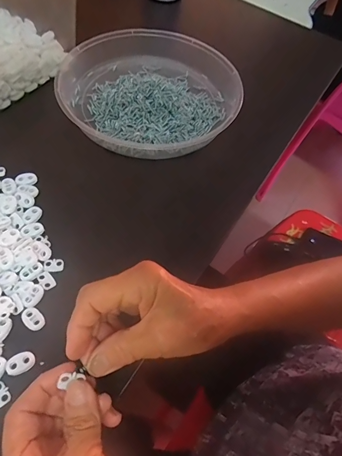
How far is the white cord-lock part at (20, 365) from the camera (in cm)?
27.7
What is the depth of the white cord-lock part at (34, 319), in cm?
29.7
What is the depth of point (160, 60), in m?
0.44
